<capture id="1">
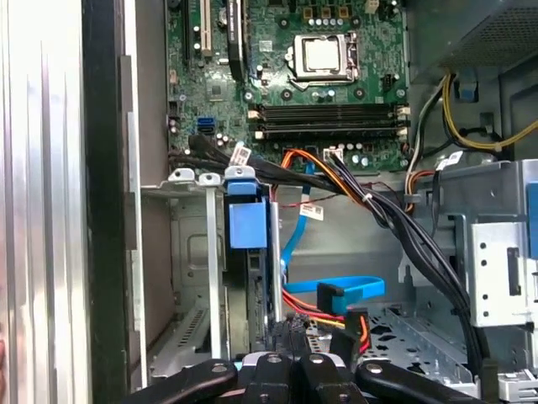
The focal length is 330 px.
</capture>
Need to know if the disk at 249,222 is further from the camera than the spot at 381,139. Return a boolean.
false

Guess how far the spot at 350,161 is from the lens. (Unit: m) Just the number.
0.341

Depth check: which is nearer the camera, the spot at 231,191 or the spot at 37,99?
spot at 231,191

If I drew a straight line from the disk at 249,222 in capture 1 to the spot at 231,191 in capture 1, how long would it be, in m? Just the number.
0.021

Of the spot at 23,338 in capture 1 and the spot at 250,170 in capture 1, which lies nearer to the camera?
spot at 250,170 in capture 1

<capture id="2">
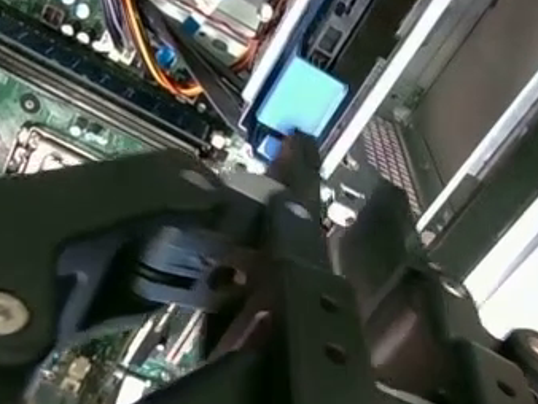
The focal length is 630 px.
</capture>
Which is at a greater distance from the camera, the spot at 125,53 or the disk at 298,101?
spot at 125,53

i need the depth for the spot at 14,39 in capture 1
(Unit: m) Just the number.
0.349

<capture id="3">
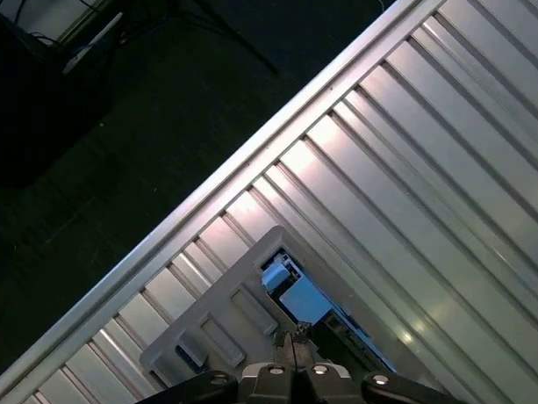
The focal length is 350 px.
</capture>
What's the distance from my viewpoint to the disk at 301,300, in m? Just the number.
0.209

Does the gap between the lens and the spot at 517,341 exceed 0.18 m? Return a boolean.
true

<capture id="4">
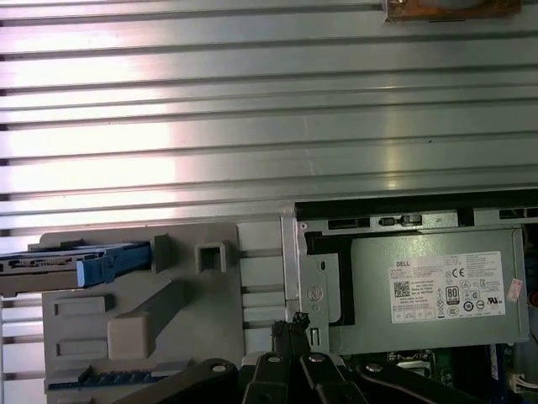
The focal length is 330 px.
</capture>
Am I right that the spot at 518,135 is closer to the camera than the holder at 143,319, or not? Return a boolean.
false

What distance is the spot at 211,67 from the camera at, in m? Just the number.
0.378

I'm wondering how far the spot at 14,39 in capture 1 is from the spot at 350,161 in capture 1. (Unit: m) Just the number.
0.376

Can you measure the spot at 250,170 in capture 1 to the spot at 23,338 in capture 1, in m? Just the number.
0.326

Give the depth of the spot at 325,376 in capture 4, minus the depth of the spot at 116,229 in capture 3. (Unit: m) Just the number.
-1.079

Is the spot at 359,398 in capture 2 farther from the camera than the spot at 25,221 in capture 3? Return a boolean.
false

